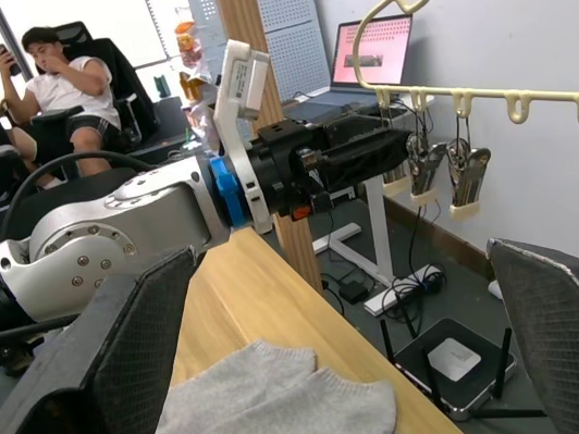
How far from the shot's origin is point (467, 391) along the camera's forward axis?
998mm

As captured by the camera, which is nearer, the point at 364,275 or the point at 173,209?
the point at 173,209

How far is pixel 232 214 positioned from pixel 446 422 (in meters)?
0.252

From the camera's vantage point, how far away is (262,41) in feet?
1.692

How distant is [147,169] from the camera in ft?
0.964

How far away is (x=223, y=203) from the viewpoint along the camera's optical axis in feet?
0.861

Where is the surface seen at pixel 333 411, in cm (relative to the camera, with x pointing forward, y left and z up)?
(36.1, -3.8, -16.5)

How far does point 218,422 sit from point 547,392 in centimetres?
35.1

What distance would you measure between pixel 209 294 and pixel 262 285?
0.238ft

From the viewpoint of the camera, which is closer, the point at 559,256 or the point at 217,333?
the point at 559,256

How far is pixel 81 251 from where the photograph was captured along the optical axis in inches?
9.02

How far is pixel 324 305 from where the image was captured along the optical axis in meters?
0.499

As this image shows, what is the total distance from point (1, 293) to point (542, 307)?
252 mm

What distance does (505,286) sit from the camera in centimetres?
9.7

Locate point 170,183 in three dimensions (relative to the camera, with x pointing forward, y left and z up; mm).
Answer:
(251, 69, 19)

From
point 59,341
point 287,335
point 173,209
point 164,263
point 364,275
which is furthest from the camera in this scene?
point 364,275

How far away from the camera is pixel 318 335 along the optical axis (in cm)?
45.9

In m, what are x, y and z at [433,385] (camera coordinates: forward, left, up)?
(1.006, -0.344, -0.403)

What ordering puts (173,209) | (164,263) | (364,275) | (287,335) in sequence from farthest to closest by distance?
(364,275), (287,335), (173,209), (164,263)

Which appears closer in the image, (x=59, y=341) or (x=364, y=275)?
(x=59, y=341)

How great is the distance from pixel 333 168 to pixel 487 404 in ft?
3.240

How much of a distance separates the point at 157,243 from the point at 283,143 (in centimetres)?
9.5

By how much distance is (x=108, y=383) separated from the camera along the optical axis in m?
0.064
